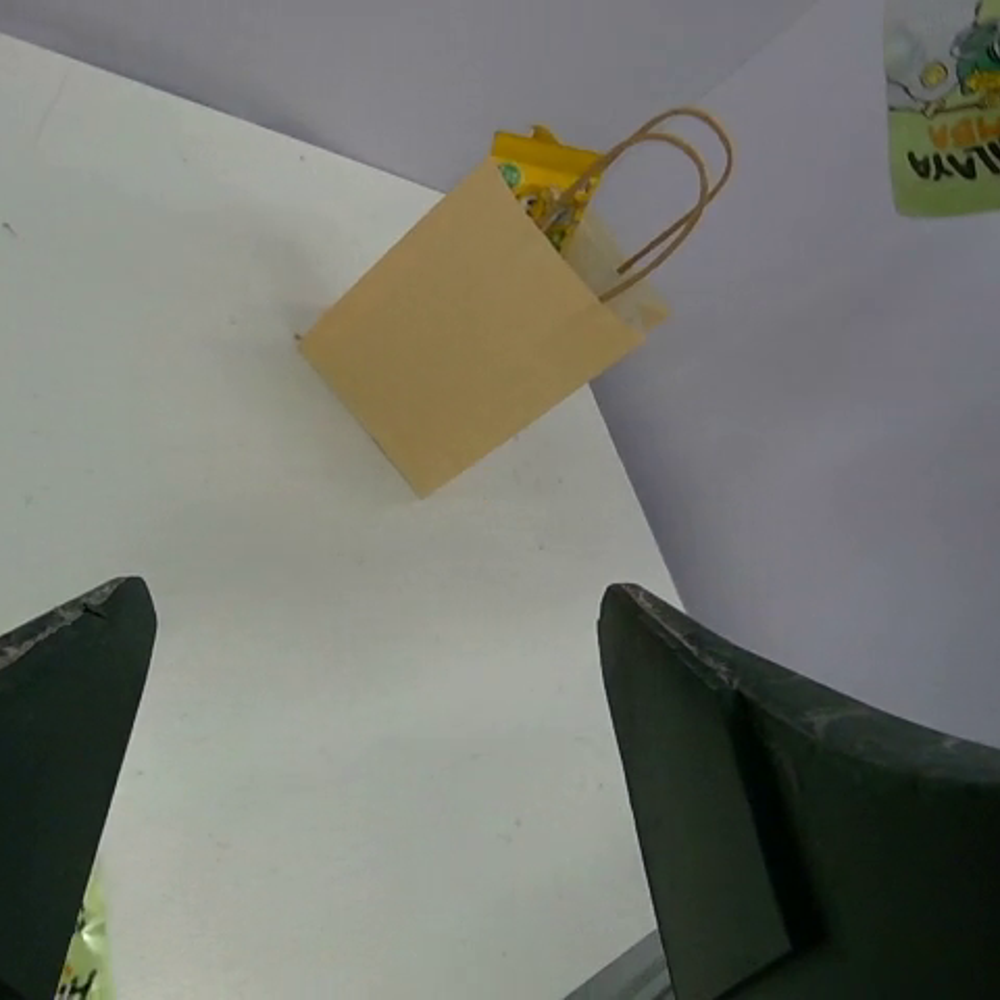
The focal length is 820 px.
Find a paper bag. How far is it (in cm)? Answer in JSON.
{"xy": [473, 328], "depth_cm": 52.6}
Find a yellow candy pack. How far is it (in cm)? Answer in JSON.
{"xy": [538, 165], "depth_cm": 47.7}
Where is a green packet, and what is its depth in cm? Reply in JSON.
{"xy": [969, 63], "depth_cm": 34.8}
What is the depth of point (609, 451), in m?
0.843
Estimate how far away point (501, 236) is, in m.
0.483
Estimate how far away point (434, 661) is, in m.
0.560
